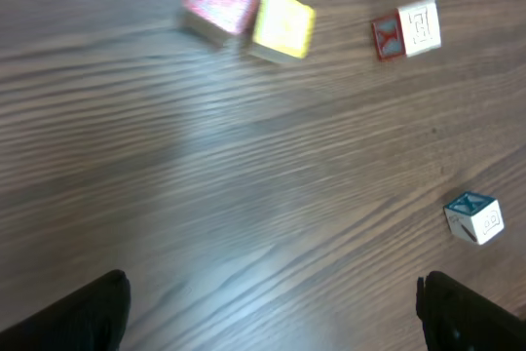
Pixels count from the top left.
Compute the left/right, up/down and forward/back components of the move to the yellow block, in the hand frame. [m] Answer in JSON. Count right and up and forward as positive.
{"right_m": 0.009, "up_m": 0.074, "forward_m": 0.129}
